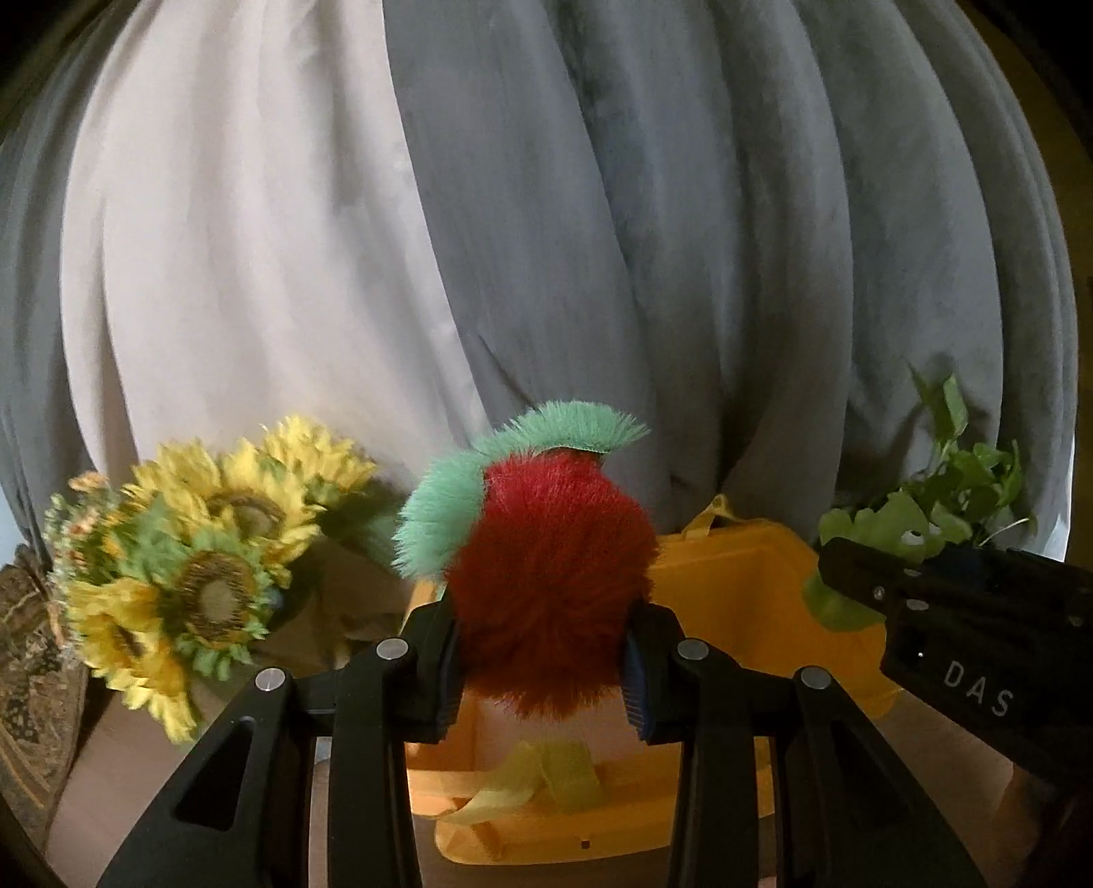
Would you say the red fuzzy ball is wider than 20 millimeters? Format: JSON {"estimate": true}
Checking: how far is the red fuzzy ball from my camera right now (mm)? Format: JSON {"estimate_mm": 88}
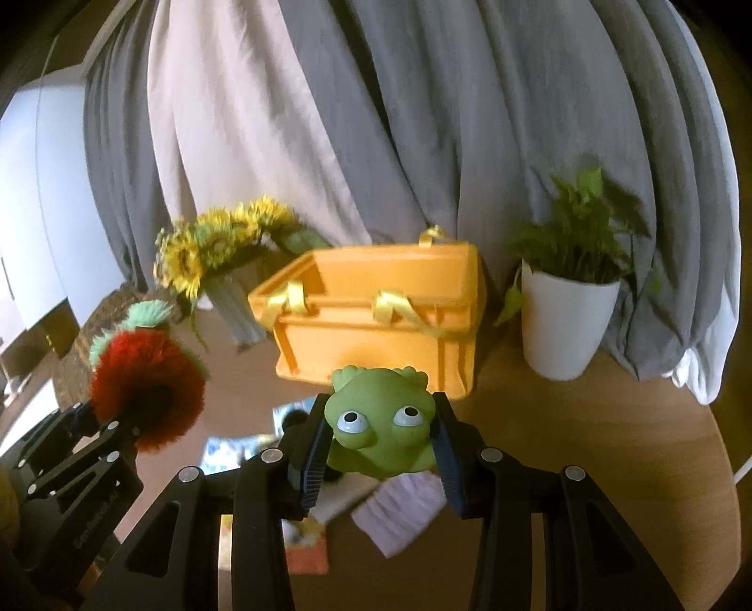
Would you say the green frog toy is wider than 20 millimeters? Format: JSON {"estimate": true}
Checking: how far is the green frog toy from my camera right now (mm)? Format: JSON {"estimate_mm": 95}
